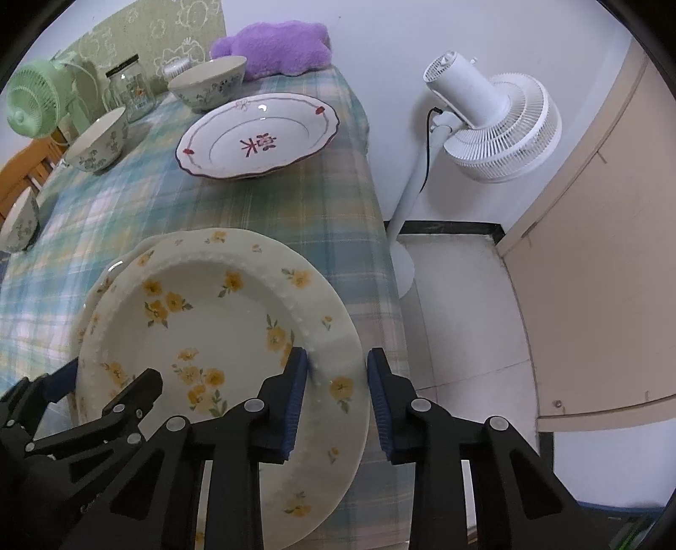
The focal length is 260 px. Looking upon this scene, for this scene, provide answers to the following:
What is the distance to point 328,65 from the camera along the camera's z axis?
14.04 inches

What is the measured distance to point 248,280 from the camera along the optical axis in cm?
13.6

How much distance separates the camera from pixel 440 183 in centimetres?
81.3

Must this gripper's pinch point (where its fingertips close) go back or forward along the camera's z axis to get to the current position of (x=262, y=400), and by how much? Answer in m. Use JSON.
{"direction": "back", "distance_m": 0.052}

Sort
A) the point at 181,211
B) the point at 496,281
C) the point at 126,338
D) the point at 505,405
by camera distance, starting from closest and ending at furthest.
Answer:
1. the point at 126,338
2. the point at 181,211
3. the point at 505,405
4. the point at 496,281

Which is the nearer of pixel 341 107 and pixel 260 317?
pixel 260 317

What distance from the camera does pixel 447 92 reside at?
0.334m

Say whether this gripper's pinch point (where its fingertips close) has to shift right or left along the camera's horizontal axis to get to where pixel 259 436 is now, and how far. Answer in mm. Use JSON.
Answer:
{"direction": "left", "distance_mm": 24}

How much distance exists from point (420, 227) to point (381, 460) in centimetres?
104.1

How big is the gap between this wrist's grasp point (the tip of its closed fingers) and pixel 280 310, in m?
0.040

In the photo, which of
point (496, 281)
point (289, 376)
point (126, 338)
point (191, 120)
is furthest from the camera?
point (496, 281)

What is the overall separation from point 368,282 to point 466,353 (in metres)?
0.899

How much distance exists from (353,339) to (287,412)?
0.178 feet

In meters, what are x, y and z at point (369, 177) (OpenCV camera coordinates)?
(0.033, -0.115, 0.248)

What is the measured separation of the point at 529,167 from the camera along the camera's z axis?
329 mm

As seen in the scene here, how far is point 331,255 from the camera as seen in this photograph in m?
0.203

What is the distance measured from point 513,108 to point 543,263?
74.2 cm

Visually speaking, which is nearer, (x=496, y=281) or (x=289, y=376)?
(x=289, y=376)

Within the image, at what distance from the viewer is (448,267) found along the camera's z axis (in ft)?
3.433

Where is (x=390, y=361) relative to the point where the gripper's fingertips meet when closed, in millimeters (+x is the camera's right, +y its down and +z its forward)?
(36, 12, 44)

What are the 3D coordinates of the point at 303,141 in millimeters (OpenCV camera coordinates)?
(-36, -162, 251)

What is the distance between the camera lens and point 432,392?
85.3 centimetres

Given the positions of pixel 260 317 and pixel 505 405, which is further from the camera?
pixel 505 405

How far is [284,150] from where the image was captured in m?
0.246

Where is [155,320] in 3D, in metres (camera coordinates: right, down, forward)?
(-0.117, 0.020, 0.139)

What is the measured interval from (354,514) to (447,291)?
993 mm

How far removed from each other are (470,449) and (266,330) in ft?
0.374
